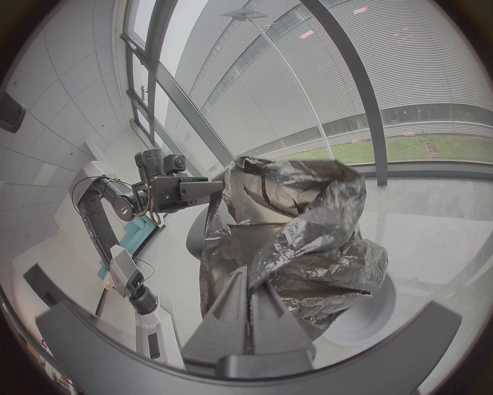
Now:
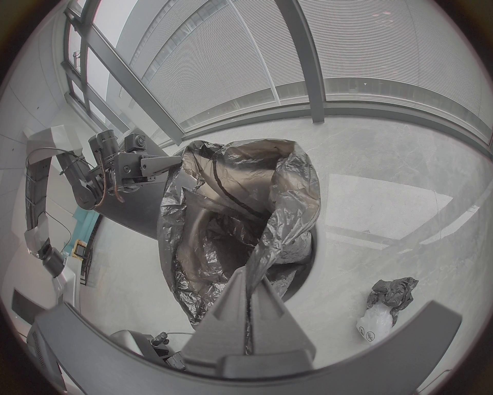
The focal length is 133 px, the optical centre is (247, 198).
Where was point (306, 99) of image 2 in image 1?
[372, 162]
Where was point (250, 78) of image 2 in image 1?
[321, 140]
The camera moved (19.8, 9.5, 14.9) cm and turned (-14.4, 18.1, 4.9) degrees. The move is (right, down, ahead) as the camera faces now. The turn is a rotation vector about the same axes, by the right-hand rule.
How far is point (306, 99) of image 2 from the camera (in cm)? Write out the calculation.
In image 1: (372, 162)
Lens distortion: too large to triangulate
Estimated depth ≈ 65.0 cm
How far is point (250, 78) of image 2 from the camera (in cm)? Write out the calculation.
In image 1: (321, 140)
Lens distortion: too large to triangulate
Estimated depth ≈ 65.8 cm
